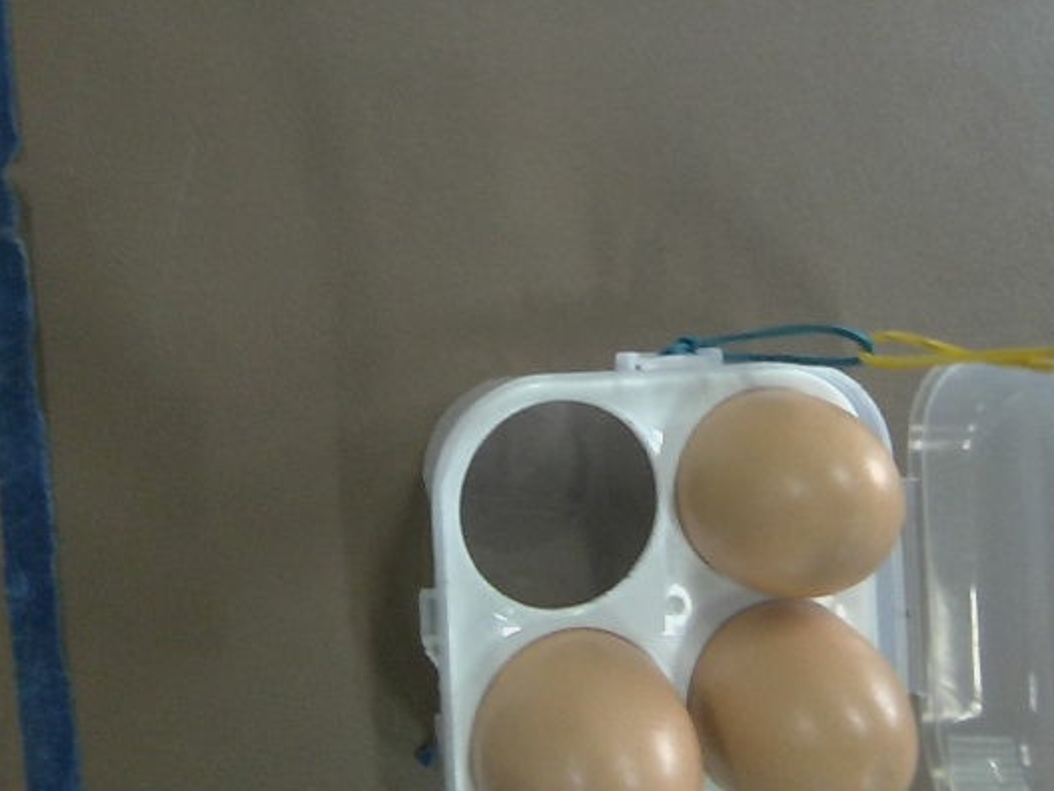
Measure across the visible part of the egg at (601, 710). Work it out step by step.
Real size ≈ 4.1 cm
Endpoints: (478, 710), (685, 710)
Size in pixels = 685 - 478 = 207 px
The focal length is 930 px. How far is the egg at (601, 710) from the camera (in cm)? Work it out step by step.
Depth = focal length * real size / size in pixels = 930 * 4.1 / 207 = 18.4 cm
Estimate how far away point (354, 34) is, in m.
0.21
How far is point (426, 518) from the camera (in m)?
0.21
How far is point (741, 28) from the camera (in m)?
0.24
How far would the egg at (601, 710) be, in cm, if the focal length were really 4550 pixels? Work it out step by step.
Depth = focal length * real size / size in pixels = 4550 * 4.1 / 207 = 90.1 cm
